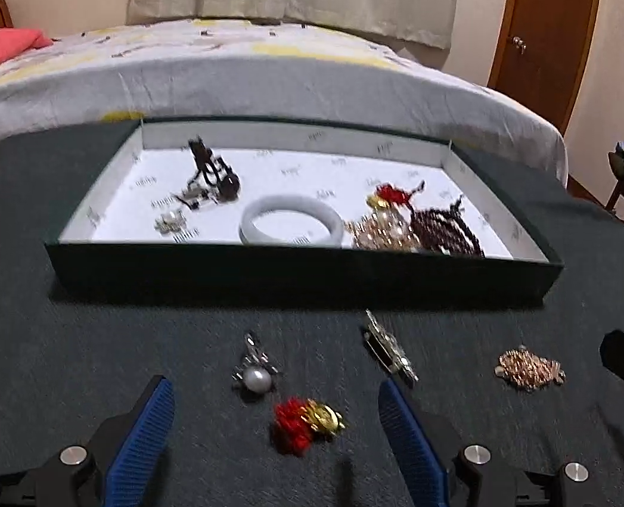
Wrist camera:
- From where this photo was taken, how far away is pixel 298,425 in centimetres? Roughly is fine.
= 13
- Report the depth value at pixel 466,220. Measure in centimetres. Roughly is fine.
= 31
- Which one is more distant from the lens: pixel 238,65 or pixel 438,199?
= pixel 238,65
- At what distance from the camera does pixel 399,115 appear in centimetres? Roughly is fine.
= 56
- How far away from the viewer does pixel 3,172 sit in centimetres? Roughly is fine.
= 29
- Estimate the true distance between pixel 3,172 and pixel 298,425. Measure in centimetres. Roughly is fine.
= 40
